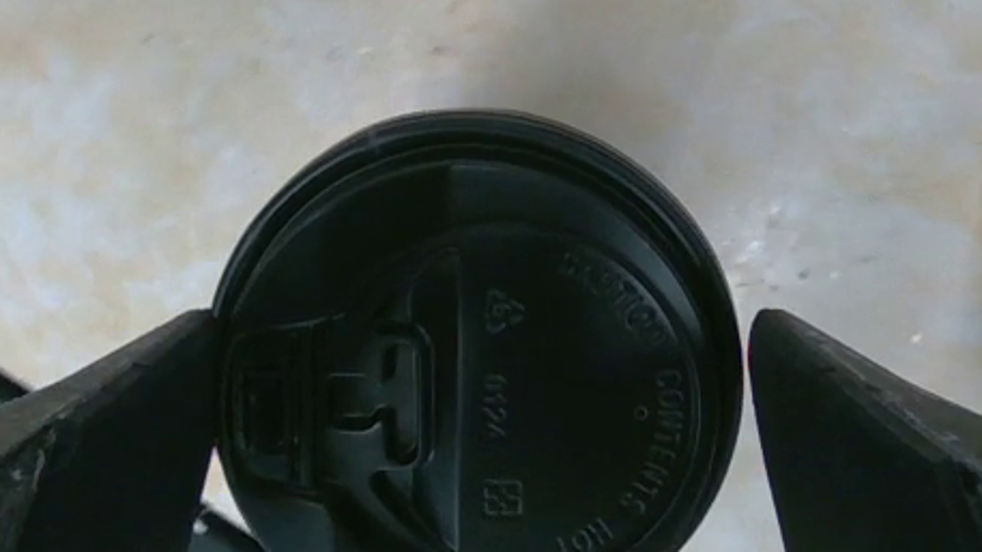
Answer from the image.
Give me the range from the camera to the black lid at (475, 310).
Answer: Roughly 14 cm.
